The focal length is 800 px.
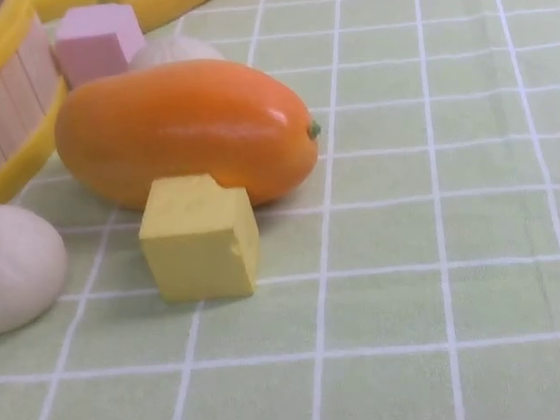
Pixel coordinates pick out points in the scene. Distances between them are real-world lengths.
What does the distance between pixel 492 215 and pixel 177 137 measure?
0.13 metres

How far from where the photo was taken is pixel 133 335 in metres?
0.31

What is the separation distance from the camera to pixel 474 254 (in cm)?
30.6

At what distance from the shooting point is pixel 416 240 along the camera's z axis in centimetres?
31.9

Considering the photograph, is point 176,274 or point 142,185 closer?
point 176,274

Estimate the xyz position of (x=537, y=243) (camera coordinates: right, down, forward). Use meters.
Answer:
(0.100, 0.013, 0.305)

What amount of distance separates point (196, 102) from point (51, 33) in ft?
0.71

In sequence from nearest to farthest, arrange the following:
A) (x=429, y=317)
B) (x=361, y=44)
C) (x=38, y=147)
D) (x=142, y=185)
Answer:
(x=429, y=317) < (x=142, y=185) < (x=38, y=147) < (x=361, y=44)

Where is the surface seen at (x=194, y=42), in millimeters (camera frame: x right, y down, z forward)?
(-41, -82, 405)

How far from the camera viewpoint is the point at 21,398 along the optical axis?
299 millimetres

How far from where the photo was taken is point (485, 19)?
440 mm

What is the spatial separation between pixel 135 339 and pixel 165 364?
1.9 centimetres

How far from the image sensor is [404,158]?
14.21 inches

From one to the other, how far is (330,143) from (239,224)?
0.307 ft

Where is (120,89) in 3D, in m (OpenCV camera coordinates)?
(-0.064, -0.050, 0.344)

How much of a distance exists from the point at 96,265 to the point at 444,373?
6.11 inches

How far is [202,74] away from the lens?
33.2cm

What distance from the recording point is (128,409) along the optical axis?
28.5cm

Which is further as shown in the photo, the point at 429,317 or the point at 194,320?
the point at 194,320

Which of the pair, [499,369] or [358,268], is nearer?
[499,369]

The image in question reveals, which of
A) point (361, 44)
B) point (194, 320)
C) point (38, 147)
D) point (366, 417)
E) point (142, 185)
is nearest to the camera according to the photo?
point (366, 417)

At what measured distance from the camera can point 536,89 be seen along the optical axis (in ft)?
1.25

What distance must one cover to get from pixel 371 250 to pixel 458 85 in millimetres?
122
